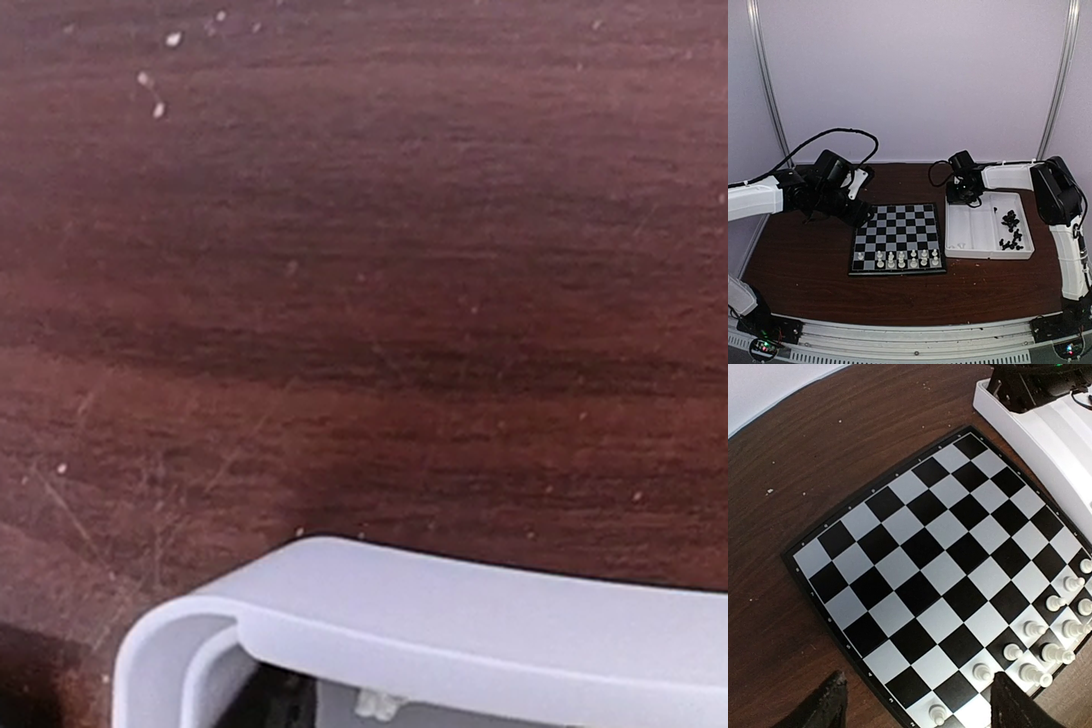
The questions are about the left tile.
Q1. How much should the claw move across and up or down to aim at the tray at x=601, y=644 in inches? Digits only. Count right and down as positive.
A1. (0.6, -0.9)

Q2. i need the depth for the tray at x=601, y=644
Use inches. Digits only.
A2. 2.8

